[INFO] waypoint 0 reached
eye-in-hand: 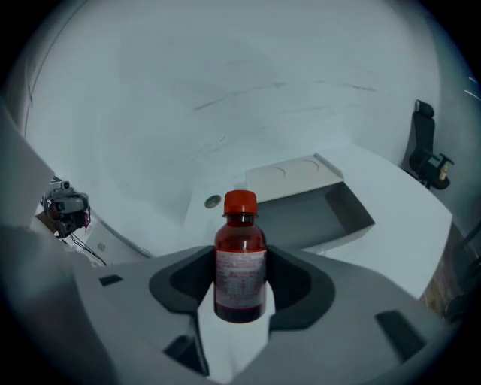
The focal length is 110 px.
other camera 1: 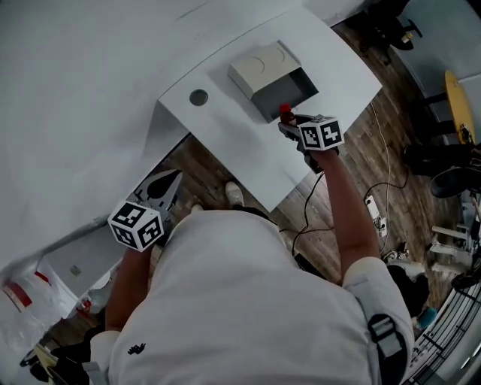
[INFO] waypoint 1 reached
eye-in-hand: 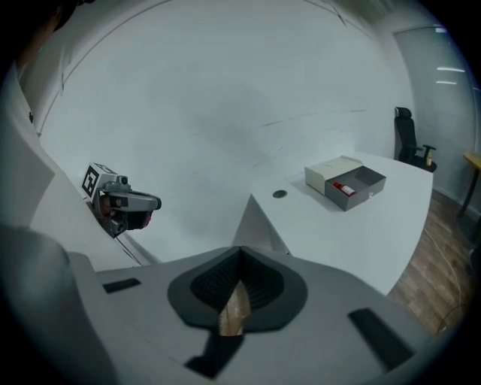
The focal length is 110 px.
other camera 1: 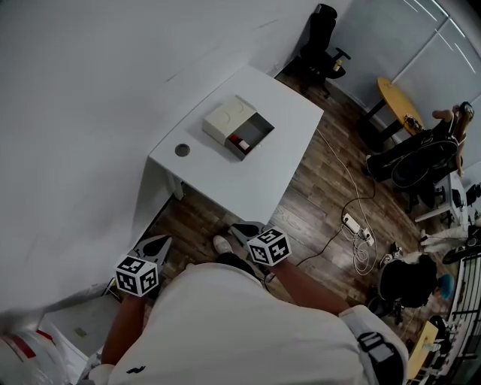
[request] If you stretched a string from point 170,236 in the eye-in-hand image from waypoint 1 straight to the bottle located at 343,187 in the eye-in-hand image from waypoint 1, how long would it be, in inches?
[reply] 34.4 inches
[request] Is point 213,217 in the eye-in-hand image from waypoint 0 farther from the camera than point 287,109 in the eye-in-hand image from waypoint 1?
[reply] No
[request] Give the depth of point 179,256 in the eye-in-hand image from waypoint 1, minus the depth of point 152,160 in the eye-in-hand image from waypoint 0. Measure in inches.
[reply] 11.1 inches
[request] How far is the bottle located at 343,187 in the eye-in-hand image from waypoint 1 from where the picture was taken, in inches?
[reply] 12.3 inches
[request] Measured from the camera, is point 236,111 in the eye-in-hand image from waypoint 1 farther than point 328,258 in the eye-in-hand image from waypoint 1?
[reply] Yes
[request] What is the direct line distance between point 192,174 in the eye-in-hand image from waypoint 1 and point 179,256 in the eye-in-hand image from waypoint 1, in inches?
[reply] 23.4 inches
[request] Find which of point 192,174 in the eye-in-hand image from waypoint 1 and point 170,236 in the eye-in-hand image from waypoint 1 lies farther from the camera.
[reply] Point 170,236 in the eye-in-hand image from waypoint 1
